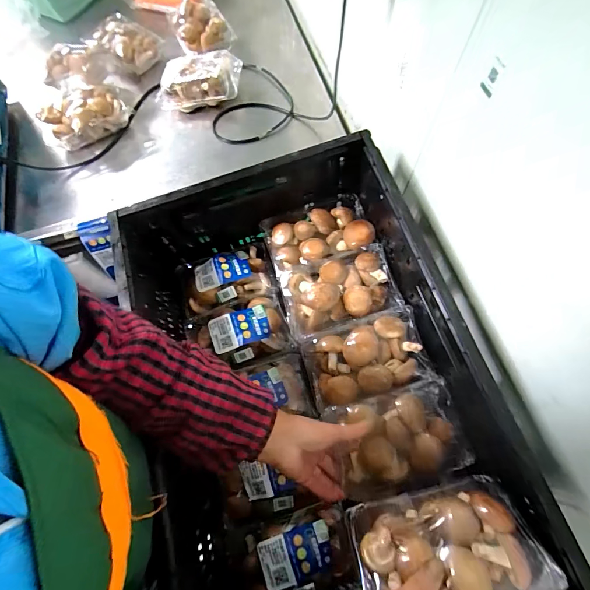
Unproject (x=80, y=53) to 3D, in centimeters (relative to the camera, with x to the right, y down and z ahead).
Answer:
(-45.2, -50.7, 71.0)

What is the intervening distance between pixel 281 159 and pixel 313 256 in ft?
0.51

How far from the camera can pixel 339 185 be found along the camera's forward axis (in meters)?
0.57

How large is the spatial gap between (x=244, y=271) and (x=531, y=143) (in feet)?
1.49

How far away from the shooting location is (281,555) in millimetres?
455

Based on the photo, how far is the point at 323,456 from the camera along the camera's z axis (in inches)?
17.97

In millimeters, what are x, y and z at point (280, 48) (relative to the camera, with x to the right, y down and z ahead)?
(-33, -578, 789)

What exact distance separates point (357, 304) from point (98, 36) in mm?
840

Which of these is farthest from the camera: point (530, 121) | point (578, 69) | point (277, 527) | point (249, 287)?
point (249, 287)

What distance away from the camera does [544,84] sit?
37.5 cm

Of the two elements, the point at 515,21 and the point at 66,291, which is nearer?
the point at 66,291

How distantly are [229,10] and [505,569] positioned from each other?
3.856 ft

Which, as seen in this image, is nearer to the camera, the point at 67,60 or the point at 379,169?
the point at 379,169

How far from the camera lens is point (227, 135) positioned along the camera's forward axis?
0.69m

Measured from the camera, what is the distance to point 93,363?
28.1 centimetres

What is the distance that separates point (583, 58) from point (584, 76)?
0.02m

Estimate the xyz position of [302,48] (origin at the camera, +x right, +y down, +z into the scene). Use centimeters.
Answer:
(1.8, -55.0, 75.0)

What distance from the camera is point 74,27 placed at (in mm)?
812

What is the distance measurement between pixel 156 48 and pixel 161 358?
2.482ft

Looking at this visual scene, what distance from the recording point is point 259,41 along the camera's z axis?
0.82 meters

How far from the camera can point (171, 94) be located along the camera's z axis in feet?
2.26

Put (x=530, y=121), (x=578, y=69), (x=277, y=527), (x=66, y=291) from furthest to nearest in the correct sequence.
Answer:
(x=277, y=527) > (x=530, y=121) > (x=578, y=69) > (x=66, y=291)

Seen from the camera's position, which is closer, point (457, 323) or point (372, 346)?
point (457, 323)
